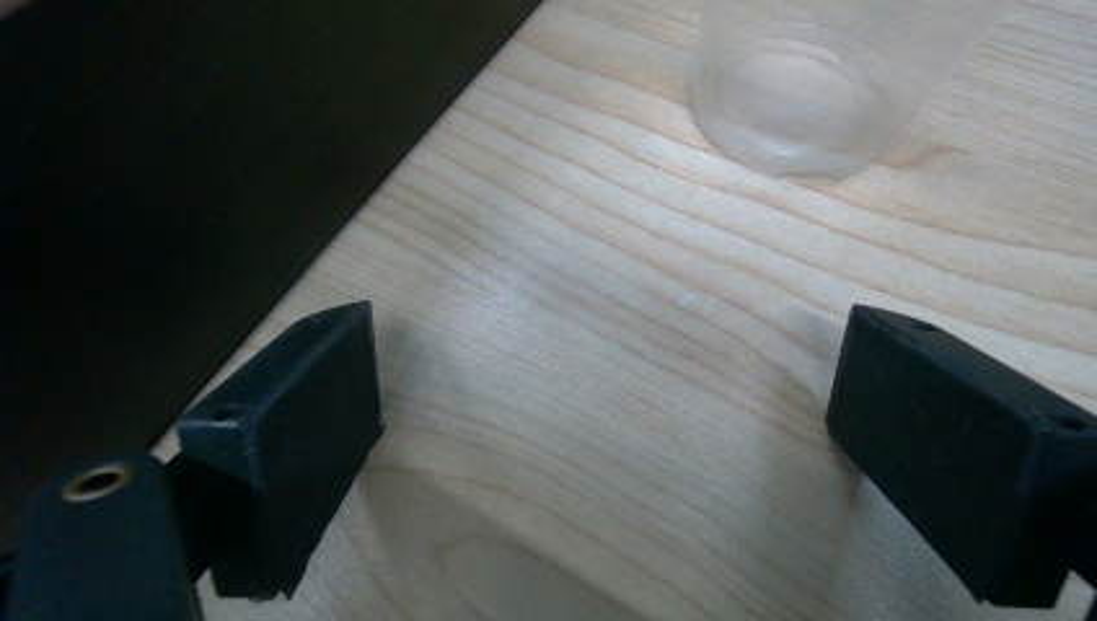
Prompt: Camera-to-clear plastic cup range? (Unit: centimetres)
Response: 11.1

